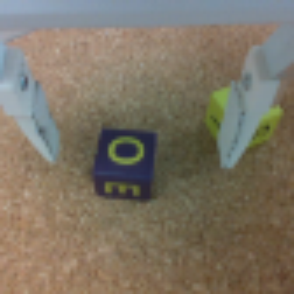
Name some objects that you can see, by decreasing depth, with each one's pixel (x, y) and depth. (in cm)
1. yellow letter cube: [218, 103], 24.2 cm
2. purple letter cube: [124, 162], 21.6 cm

